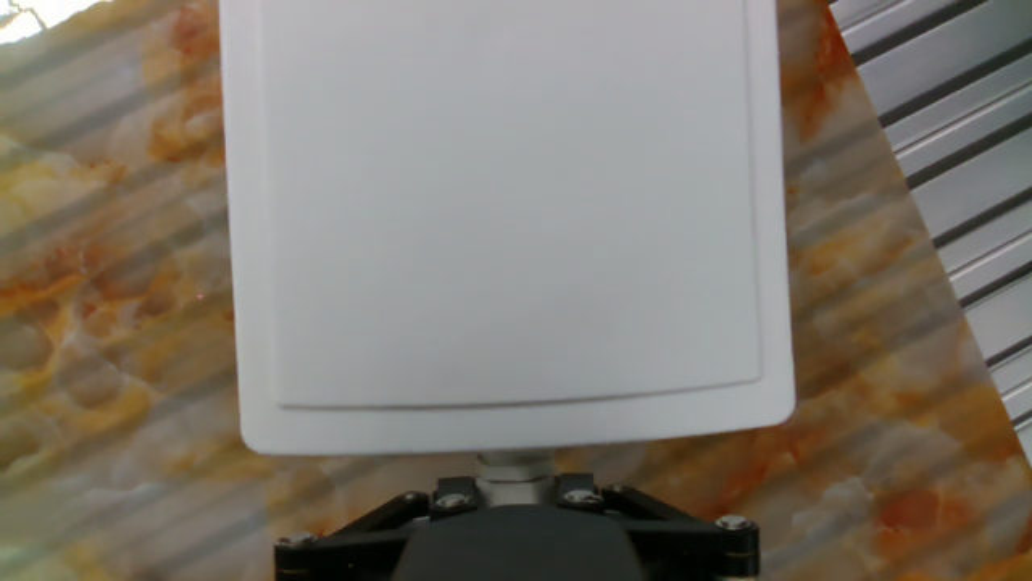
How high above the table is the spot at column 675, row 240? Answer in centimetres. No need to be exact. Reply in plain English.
Its height is 20 centimetres.
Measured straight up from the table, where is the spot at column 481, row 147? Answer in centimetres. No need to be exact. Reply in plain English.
It's 20 centimetres up.
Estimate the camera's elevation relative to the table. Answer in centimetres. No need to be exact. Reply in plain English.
The camera is at 42 centimetres.
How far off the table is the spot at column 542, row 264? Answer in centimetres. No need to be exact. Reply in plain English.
It's 20 centimetres up.
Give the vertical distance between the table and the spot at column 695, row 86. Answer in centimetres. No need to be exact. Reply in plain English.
Its height is 20 centimetres.
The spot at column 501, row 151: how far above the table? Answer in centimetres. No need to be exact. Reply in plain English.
It's 20 centimetres up.
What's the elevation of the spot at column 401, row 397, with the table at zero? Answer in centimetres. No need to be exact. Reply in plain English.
Its height is 20 centimetres.
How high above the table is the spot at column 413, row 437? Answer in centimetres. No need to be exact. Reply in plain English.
Its height is 20 centimetres.
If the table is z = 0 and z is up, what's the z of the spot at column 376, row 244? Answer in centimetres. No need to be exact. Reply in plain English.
Its height is 20 centimetres.
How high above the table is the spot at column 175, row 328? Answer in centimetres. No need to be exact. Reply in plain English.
Its height is 0 centimetres.
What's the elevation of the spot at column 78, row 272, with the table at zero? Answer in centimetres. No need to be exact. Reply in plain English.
It's 0 centimetres up.
